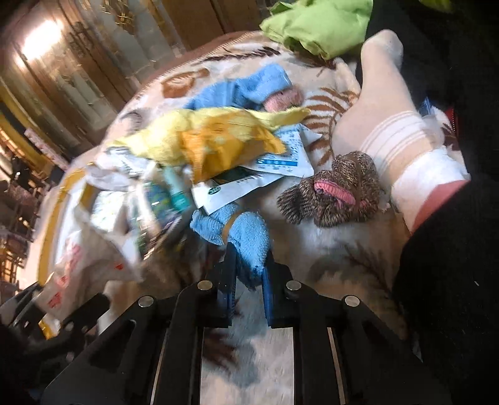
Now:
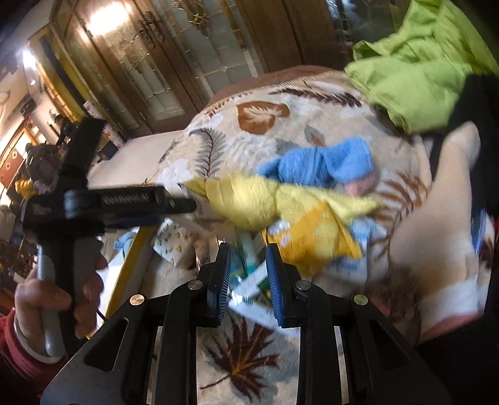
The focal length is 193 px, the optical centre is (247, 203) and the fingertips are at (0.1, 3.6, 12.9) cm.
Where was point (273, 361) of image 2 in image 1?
[236, 309]
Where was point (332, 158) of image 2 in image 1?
[246, 84]
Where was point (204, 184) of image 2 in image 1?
[124, 139]
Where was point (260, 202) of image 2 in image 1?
[174, 127]
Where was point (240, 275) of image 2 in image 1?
[166, 205]
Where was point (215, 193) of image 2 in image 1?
[135, 141]
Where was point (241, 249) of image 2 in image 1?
[166, 184]
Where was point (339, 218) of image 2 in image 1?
[258, 119]
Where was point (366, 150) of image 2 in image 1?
[279, 69]
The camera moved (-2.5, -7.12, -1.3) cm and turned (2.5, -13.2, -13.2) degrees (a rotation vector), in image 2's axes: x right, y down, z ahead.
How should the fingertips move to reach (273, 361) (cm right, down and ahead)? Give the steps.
In image 1: (236, 309)
Lens distortion: too large to triangulate
Depth by eye ~ 14.3 cm
Right of the camera ~ 2.7 cm
Down from the camera ~ 15.8 cm
Offset = (right, down, depth) - fingertips = (2.7, 15.8, 14.3) - (0.1, 3.6, 12.9) = (2.6, 12.2, 1.4) cm
Between the fingers? no
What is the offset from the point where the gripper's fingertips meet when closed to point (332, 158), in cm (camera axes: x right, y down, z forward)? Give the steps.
In image 1: (246, 84)
Lens distortion: too large to triangulate
Depth by eye ~ 20.7 cm
Right of the camera ~ 10.0 cm
Down from the camera ~ -5.3 cm
Offset = (right, down, depth) - fingertips = (10.0, -5.3, 20.7) - (0.1, 3.6, 12.9) = (9.9, -8.9, 7.8) cm
Between the fingers? no
